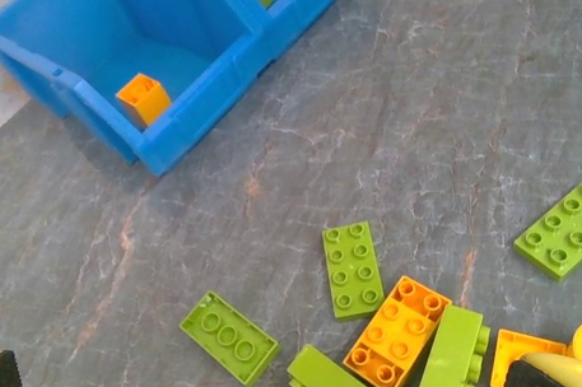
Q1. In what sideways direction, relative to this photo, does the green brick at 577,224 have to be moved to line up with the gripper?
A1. left

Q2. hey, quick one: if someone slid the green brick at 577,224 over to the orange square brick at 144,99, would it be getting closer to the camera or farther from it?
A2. farther

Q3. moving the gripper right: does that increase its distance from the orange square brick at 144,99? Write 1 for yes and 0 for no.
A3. 1

